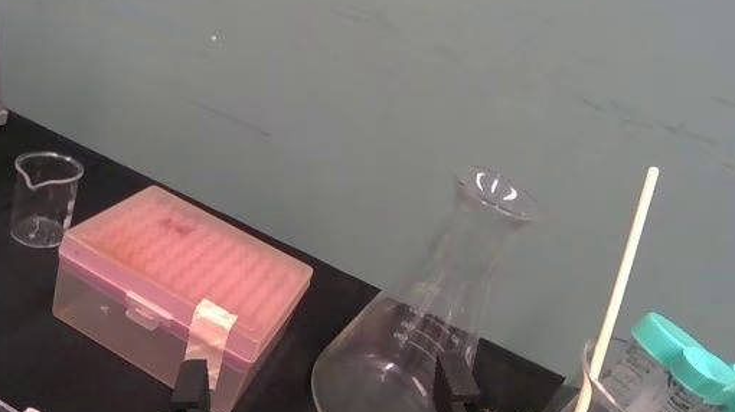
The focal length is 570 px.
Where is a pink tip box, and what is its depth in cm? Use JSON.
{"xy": [154, 255], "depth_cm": 29.9}
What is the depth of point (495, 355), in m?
0.402
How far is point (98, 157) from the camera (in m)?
0.472
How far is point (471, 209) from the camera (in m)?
0.251
